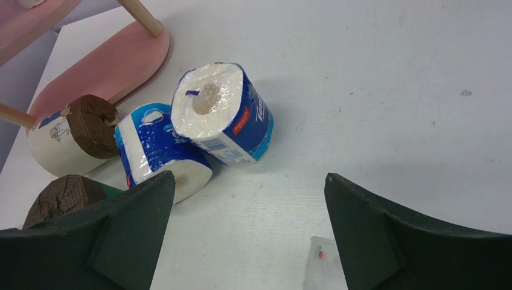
Current distance from fingertips to the roll near column 221, row 114? [metres] Tell me briefly. -> The gap is 0.159 m.
